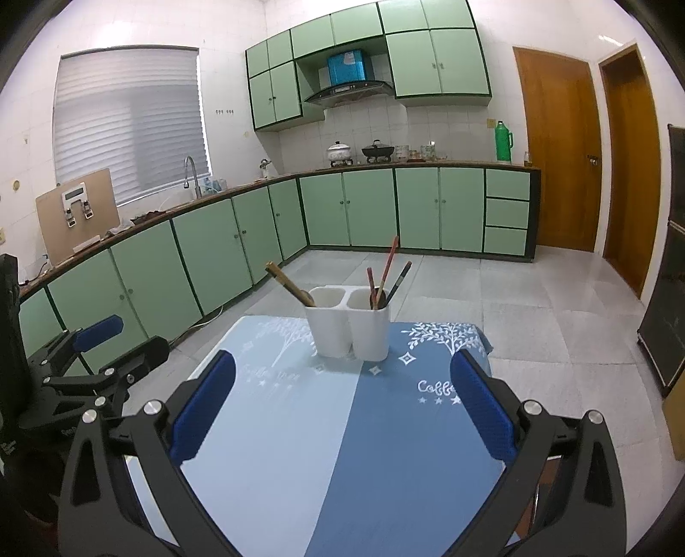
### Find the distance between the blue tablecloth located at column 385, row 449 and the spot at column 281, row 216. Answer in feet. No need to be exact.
I'd say 7 feet.

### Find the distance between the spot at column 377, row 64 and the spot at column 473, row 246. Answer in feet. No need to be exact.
I'd say 7 feet.

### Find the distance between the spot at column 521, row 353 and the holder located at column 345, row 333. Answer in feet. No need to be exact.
I'd say 3 feet.

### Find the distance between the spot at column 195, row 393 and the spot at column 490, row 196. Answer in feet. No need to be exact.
I'd say 7 feet.

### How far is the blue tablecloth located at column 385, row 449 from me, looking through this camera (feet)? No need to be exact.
It's roughly 1 foot from the lens.

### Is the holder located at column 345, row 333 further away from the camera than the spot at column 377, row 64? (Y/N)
N

